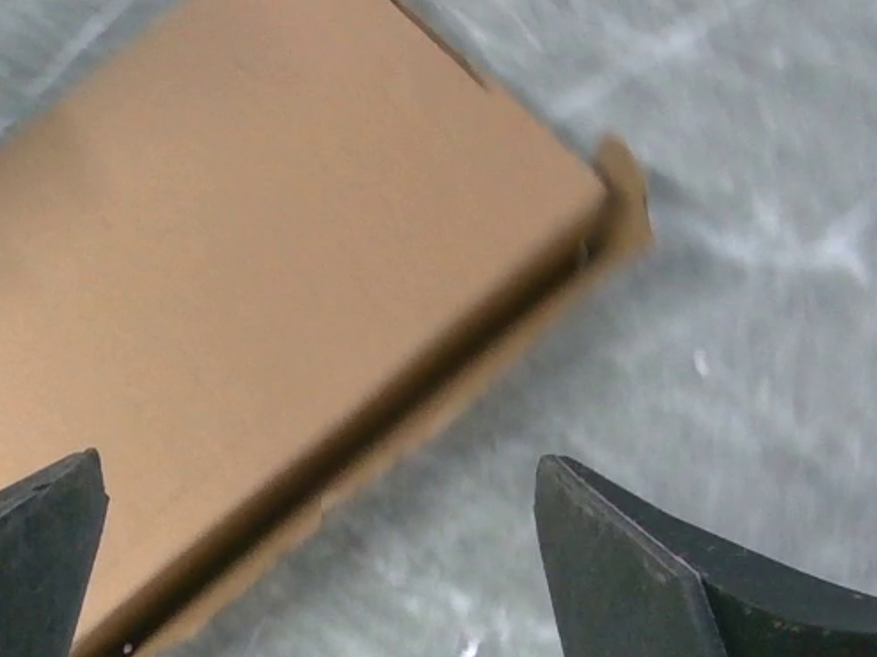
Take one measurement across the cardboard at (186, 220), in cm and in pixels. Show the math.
True size ~ 19.8 cm
Edges: (77, 88), (386, 464)
Apparent size = sqrt((386 - 77)**2 + (464 - 88)**2) = 487 px
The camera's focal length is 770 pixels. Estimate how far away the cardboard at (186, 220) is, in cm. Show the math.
Depth = focal length * true size / apparent size = 770 * 19.8 / 487 = 31.3 cm
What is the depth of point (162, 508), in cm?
27.2
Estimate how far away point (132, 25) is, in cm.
39.3
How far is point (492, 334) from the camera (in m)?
0.302
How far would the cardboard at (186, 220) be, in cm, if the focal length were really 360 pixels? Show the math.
Depth = focal length * true size / apparent size = 360 * 19.8 / 487 = 14.6 cm
